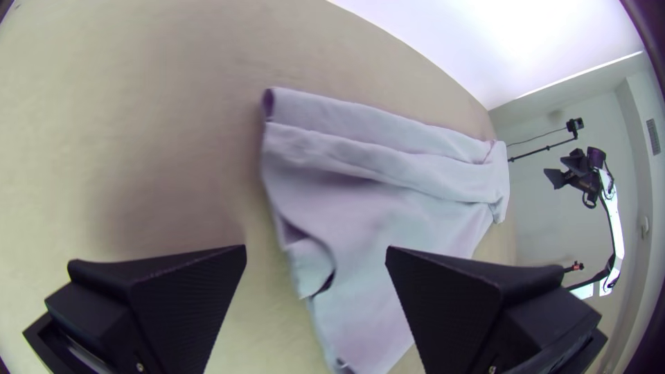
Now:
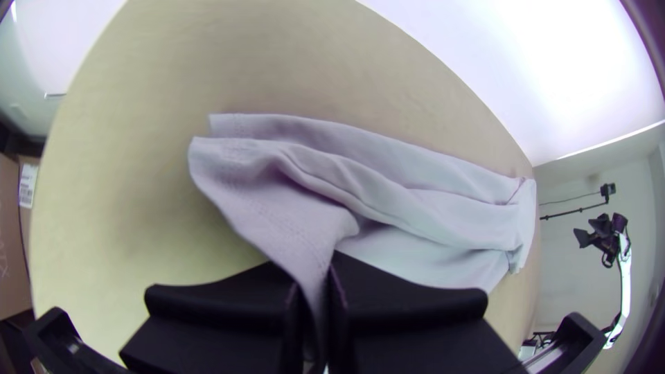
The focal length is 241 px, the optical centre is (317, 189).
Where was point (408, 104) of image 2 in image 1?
[242, 71]
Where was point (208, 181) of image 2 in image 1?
moved
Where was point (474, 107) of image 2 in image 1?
[392, 50]
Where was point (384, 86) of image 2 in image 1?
[192, 58]
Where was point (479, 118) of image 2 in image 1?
[402, 63]
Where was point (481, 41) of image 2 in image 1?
out of view
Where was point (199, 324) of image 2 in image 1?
on the gripper
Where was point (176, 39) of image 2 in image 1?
out of view
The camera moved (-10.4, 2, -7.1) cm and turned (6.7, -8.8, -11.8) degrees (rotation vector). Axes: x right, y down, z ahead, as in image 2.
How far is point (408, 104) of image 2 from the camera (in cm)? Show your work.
Same point in image 1: (242, 71)
Lens distortion: too large to triangulate
Depth ~ 22.2 cm
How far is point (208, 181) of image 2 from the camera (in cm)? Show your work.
Same point in image 1: it moved, so can't triangulate
Depth ~ 11.4 cm
